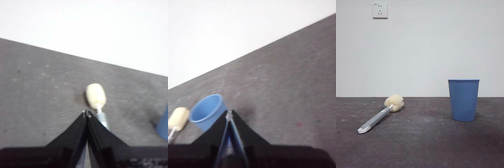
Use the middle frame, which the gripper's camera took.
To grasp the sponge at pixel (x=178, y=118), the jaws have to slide left.
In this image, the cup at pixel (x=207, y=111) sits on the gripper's left.
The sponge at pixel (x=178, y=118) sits 52.5 cm from the camera.
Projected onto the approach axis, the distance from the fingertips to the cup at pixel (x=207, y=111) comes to 21.7 cm.
